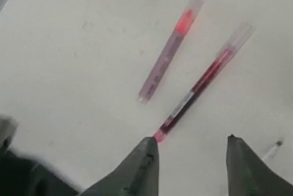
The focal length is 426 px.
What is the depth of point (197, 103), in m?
0.403
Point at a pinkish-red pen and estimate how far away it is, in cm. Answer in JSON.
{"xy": [169, 50], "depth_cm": 42.6}
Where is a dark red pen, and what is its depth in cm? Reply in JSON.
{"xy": [202, 81], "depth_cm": 40.0}
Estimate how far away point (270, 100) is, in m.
0.371
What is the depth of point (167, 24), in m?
0.446
